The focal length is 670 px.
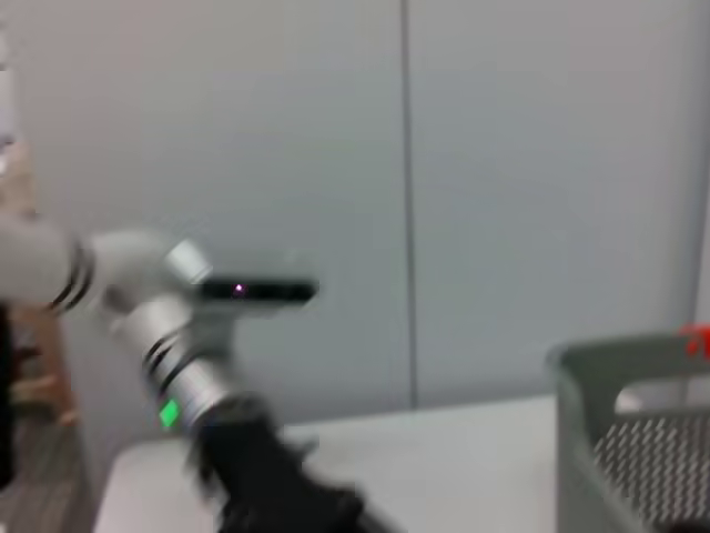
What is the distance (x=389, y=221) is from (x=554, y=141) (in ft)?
0.647

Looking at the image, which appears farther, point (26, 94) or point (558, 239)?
point (558, 239)

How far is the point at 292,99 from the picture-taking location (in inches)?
27.14

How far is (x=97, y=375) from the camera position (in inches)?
30.10

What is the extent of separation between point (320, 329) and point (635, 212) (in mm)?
382

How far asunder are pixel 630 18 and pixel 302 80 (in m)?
0.346

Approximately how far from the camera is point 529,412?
2.539ft

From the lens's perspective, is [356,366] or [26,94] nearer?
[26,94]

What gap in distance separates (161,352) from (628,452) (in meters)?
0.355

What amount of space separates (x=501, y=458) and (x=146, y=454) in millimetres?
372

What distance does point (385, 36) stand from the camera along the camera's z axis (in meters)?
0.681

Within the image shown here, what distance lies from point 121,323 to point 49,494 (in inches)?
62.92

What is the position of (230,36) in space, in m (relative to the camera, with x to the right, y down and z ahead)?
(-0.130, -0.230, 0.665)

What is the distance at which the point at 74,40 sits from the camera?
2.142ft

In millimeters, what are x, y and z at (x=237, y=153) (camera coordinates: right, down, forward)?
(-129, -121, 701)

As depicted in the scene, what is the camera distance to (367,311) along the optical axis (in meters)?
0.771

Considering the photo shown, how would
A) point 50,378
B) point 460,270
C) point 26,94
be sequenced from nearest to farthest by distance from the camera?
point 26,94
point 460,270
point 50,378

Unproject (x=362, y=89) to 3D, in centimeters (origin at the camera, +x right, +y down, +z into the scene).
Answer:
(0.0, -18.6, 69.3)

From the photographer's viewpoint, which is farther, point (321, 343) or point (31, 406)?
point (31, 406)

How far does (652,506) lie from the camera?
531 mm

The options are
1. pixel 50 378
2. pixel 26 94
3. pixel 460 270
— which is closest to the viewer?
pixel 26 94

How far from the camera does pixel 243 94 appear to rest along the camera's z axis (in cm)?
68.3

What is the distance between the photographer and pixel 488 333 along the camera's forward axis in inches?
31.33
